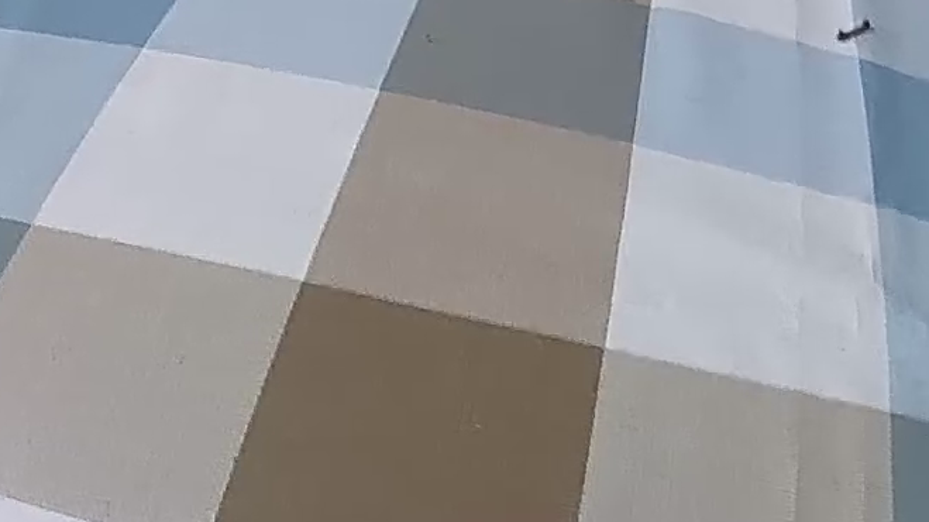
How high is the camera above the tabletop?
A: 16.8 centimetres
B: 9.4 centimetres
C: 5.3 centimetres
A: 16.8 centimetres
